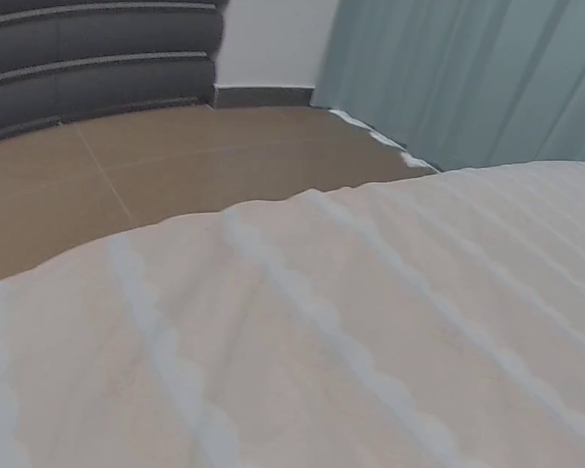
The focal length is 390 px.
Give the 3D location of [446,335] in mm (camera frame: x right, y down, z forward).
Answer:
(83, 55, 197)

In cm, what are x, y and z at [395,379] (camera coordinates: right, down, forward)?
(4.6, 6.8, 16.9)

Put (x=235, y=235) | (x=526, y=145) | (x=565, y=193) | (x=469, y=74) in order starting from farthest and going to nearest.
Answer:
(x=469, y=74)
(x=526, y=145)
(x=565, y=193)
(x=235, y=235)

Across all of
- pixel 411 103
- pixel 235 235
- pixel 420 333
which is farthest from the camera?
pixel 411 103

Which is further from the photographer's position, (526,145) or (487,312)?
(526,145)

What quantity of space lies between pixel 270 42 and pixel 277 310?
1712mm

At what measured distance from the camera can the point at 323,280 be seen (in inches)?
8.92

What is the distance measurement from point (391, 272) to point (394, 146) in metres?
1.561

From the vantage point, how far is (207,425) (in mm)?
146

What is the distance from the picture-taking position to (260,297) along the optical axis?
210 millimetres

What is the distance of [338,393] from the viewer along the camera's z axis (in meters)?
0.162

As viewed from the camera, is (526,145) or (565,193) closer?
(565,193)

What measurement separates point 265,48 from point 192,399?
1758mm

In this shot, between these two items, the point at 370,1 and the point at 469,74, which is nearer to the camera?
the point at 469,74

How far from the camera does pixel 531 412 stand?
15.4cm

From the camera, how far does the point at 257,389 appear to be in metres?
0.161

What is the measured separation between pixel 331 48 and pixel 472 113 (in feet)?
2.537

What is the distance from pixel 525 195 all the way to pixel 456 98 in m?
1.090

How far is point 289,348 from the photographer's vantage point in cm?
18.2

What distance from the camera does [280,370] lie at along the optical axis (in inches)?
6.72

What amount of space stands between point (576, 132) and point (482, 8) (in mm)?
566

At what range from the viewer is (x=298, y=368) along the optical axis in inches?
6.80

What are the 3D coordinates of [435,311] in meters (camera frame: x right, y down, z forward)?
(0.083, 0.044, 0.215)
